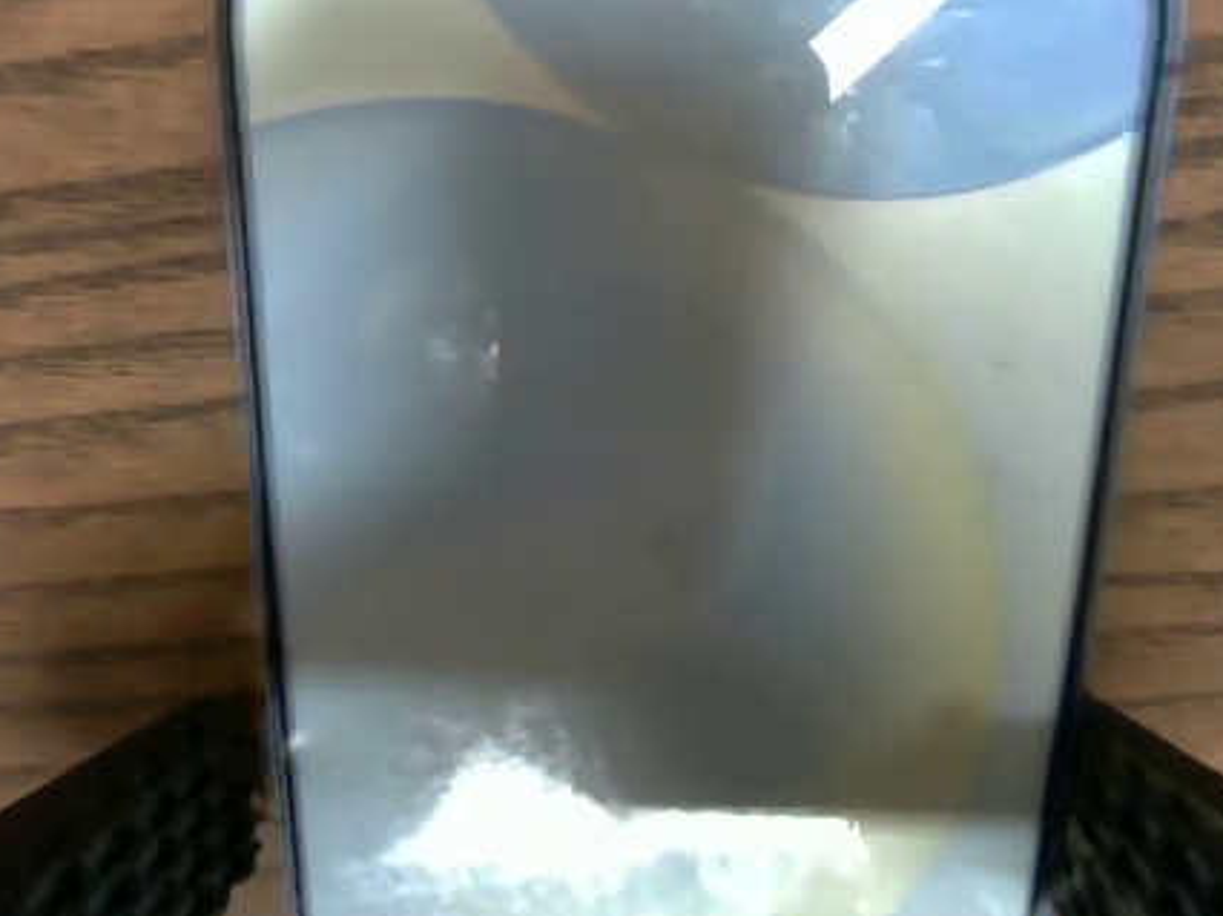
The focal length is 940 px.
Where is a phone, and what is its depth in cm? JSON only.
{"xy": [676, 423], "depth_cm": 7.9}
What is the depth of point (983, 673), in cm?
8.4
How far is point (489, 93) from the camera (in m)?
0.073
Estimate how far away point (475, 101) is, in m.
0.073
